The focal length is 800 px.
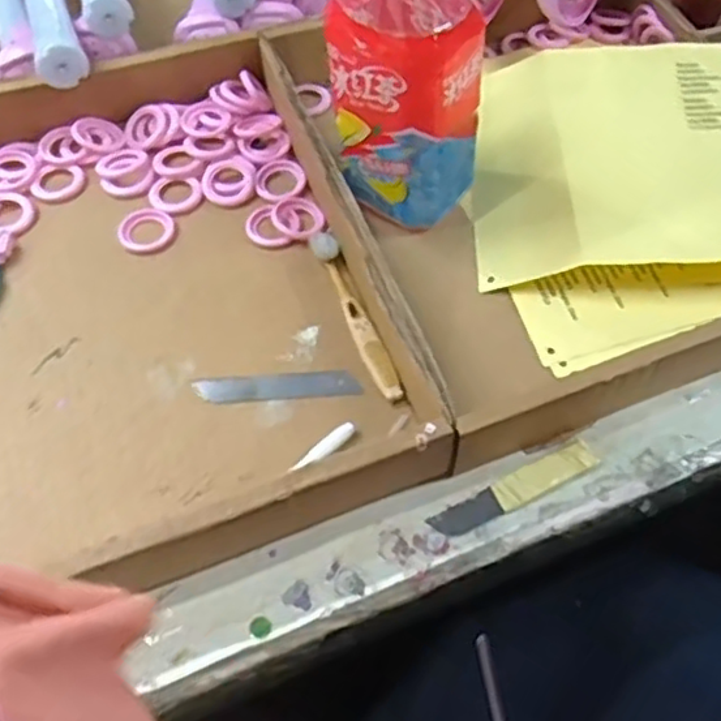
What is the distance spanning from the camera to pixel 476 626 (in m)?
0.522

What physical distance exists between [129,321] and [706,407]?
0.375 metres

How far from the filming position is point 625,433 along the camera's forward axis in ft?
1.611

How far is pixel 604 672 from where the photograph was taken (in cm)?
51.4

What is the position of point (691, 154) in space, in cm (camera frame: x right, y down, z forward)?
(24.5, -15.2, 56.3)

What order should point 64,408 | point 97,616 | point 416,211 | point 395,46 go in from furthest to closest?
point 416,211 > point 64,408 > point 395,46 > point 97,616

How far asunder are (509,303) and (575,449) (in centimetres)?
11.0

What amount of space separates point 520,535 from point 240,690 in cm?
16.7

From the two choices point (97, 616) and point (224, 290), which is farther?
point (224, 290)

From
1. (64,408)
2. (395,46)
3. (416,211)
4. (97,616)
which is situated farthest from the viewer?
(416,211)

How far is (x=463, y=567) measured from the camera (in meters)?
0.455

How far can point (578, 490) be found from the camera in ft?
1.563

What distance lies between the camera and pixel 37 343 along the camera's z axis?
528 mm

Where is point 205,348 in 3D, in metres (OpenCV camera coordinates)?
(-0.100, -0.009, 0.536)

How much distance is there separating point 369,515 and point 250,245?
211mm

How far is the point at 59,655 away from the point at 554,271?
375mm

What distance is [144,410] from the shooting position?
0.508 metres

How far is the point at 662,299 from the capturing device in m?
0.540

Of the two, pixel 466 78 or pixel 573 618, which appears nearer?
pixel 466 78

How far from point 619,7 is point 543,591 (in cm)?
50.5

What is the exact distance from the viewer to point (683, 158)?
0.561 m

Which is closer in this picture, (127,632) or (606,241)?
(127,632)

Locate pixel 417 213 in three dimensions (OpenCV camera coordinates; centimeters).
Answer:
(4.0, -10.3, 55.4)
